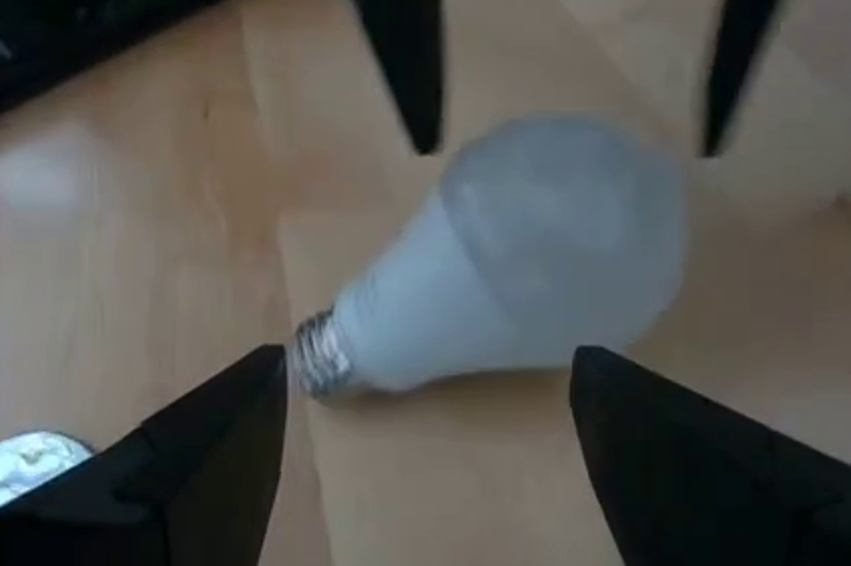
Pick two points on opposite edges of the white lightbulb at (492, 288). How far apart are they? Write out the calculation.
True size ≈ 5.7 cm
Edges: (472, 143), (504, 370)
Apparent size = √((504 − 472)² + (370 − 143)²) = 229 px
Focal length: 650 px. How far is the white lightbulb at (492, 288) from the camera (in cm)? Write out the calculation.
Distance = focal length × true size / apparent size = 650 × 5.7 / 229 = 16.2 cm
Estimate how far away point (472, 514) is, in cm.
16.5
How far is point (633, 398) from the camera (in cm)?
8.6
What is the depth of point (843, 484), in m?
0.062
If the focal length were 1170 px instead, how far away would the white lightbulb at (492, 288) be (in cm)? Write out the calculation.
Distance = focal length × true size / apparent size = 1170 × 5.7 / 229 = 29.1 cm
